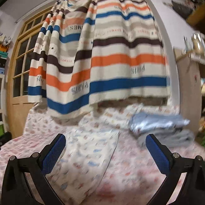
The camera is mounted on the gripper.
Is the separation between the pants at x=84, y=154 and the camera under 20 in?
Yes.
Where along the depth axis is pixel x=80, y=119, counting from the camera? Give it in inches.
23.4
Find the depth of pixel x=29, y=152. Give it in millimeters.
268
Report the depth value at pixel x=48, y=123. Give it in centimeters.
62.5
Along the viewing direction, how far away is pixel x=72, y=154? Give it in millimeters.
290
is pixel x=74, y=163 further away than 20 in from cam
No.
